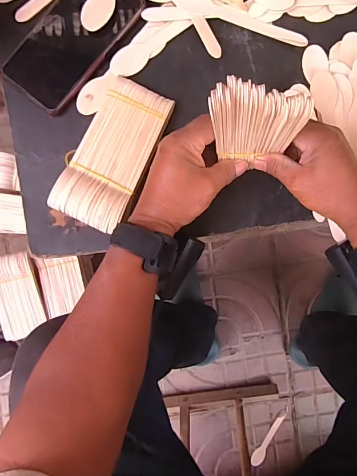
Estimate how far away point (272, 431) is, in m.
0.801
